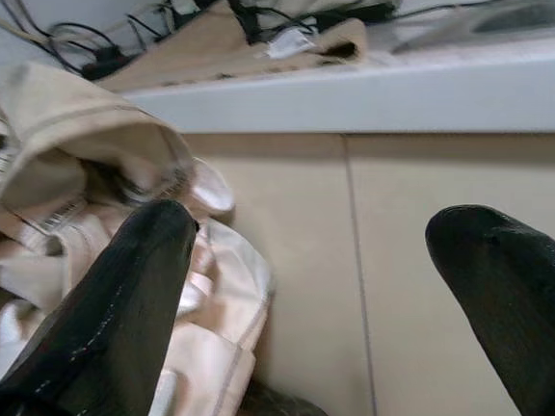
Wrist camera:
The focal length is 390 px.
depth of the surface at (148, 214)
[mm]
87mm
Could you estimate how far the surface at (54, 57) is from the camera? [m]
0.662m
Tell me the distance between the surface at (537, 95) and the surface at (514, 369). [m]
0.158m
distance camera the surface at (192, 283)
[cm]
25.1cm
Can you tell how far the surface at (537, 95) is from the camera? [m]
0.182m
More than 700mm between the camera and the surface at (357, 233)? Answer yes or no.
no
